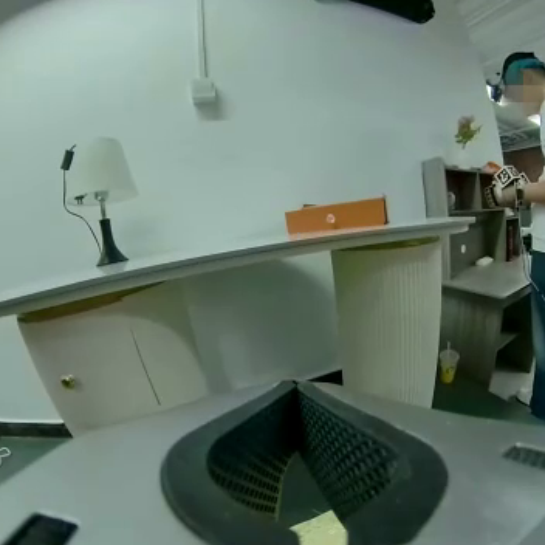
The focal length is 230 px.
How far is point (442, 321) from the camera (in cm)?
110.9
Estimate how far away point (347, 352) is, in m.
0.610
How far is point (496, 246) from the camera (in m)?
1.242
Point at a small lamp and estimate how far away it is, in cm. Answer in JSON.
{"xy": [99, 177], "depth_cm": 50.1}
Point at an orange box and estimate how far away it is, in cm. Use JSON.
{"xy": [367, 212], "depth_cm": 51.3}
